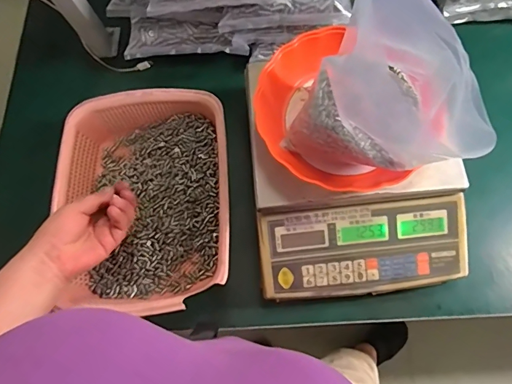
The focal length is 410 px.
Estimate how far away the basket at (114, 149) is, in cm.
54.8
